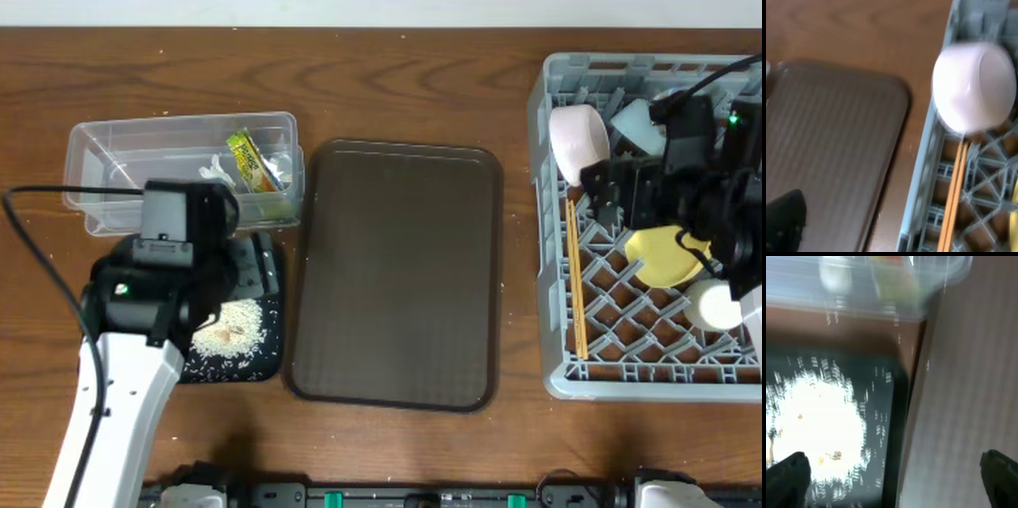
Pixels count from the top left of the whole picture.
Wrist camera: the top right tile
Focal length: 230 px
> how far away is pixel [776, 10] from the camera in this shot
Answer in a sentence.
From where the picture was taken, pixel [776, 10] is about 53.5 cm away.
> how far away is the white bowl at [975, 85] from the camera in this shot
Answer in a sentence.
From where the picture was taken, the white bowl at [975, 85] is about 23.0 cm away.
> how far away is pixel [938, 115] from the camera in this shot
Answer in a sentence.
From where the picture was taken, pixel [938, 115] is about 26.9 cm away.
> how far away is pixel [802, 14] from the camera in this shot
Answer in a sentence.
From where the picture was taken, pixel [802, 14] is about 50.9 cm away.
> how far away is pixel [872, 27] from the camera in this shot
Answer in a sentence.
From where the picture was taken, pixel [872, 27] is about 44.7 cm away.
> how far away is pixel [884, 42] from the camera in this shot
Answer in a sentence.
From where the picture was taken, pixel [884, 42] is about 42.9 cm away.
